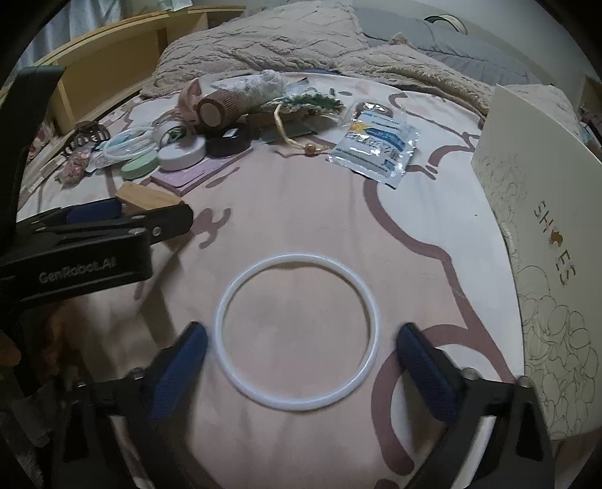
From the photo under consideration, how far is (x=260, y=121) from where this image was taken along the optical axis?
214 millimetres

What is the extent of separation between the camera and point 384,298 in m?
0.118

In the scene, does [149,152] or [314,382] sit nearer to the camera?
[314,382]

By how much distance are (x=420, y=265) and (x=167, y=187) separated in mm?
210

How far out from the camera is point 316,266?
5.12 inches

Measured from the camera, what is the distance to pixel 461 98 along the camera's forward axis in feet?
0.927

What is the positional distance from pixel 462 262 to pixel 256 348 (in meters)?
0.139

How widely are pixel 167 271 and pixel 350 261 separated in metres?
0.111

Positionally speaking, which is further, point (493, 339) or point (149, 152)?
point (149, 152)

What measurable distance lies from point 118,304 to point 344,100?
376mm

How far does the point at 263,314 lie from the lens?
0.374 ft

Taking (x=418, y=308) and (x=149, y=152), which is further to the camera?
(x=149, y=152)

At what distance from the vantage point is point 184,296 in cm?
11.7

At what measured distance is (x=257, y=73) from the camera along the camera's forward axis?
431 mm

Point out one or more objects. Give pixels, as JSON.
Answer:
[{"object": "white ring", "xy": [297, 333]}]

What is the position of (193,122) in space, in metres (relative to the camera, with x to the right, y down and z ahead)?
(-0.114, -0.142, 0.192)

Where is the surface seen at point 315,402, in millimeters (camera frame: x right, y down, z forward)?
(5, 64, 89)

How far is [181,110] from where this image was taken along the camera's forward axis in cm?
17.0
